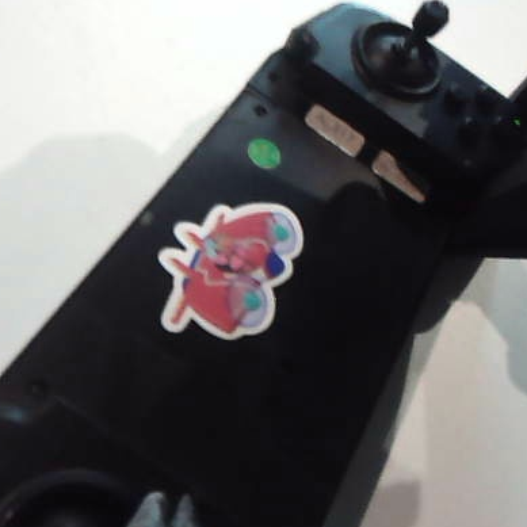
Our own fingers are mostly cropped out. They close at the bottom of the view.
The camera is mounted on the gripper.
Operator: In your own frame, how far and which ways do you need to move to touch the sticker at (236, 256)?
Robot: 0.4 in right, 0.1 in up and 3.5 in forward to reach the sticker at (236, 256).
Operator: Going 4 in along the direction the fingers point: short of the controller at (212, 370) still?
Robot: nope
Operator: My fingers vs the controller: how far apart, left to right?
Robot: Roughly 0.2 in right.
